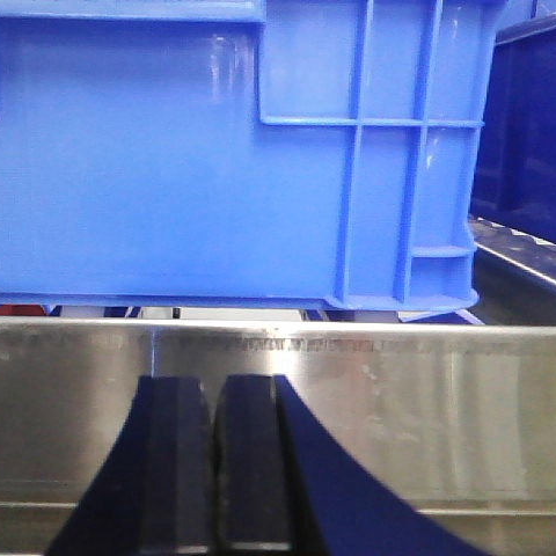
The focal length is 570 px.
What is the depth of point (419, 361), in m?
0.226
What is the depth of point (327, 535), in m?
0.065
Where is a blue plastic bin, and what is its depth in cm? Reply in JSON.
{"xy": [525, 191], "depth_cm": 47.0}
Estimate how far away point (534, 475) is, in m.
0.224
